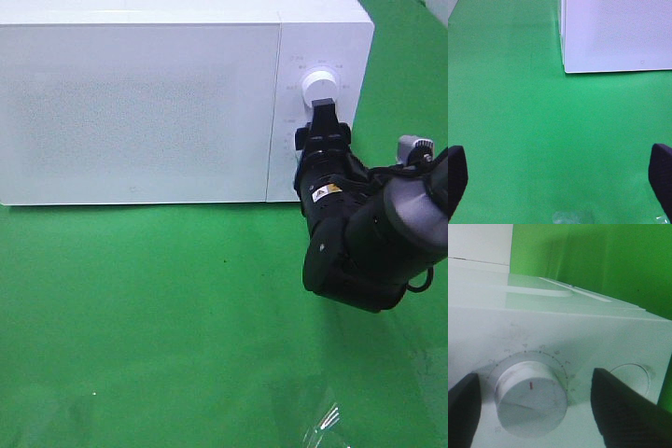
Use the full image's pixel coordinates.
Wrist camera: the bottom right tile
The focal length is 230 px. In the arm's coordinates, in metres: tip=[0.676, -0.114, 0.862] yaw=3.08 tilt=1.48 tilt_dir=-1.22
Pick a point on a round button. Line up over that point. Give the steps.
Round button: at (632, 378)
Spot straight below the gripper: (530, 388)
Gap right in the image ≈ -0.003 m
Gap up in the image ≈ 0.017 m
Image right, in the arm's axes = (cos(yaw), sin(yaw)) = (cos(3.08), sin(3.08)) = (-0.998, 0.062)
Image up, in the arm's axes = (-sin(yaw), cos(yaw)) = (-0.062, -0.998)
Move = gap right × image right + gap up × image up = -0.003 × (-0.998, 0.062) + 0.017 × (-0.062, -0.998) = (0.002, -0.017) m
Goal = tip + move = (0.676, -0.114) + (0.002, -0.017) = (0.678, -0.131) m
Length of the move = √(0.002² + (-0.017)²) = 0.017 m
Already lined up (within 0.02 m)? 0.017 < 0.02, so yes
